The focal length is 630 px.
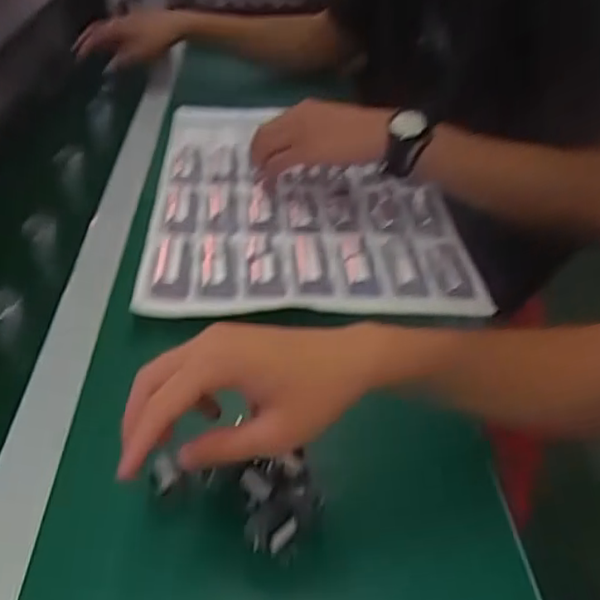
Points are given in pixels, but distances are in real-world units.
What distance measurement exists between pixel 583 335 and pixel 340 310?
196 millimetres

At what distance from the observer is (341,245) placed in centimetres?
61.9

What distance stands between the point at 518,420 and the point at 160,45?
866 mm

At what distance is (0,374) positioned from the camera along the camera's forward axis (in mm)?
516

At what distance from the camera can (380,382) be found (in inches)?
13.88

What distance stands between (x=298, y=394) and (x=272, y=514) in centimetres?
8.8

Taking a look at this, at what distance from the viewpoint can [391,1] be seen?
0.98 metres

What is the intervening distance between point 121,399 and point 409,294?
0.26 metres

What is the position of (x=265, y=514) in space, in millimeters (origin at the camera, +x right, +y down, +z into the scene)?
(-21, 129, 378)

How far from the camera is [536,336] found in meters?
0.41

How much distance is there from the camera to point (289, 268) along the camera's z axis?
0.56m

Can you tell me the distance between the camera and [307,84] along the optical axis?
1140mm

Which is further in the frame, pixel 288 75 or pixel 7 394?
pixel 288 75

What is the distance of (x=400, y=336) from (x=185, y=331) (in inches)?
8.51

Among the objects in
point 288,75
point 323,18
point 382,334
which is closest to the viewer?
point 382,334

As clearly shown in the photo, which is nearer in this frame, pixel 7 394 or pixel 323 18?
pixel 7 394

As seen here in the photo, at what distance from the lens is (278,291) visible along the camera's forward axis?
548 mm

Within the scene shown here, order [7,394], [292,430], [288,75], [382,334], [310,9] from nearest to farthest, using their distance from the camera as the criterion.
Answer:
1. [292,430]
2. [382,334]
3. [7,394]
4. [288,75]
5. [310,9]

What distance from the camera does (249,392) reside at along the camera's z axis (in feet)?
1.11

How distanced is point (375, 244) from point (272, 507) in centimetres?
30.9

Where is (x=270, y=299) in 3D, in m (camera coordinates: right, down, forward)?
(-0.025, 0.000, 0.540)

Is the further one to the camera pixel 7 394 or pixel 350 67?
pixel 350 67

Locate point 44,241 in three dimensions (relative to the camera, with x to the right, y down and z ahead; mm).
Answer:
(-270, -62, 666)
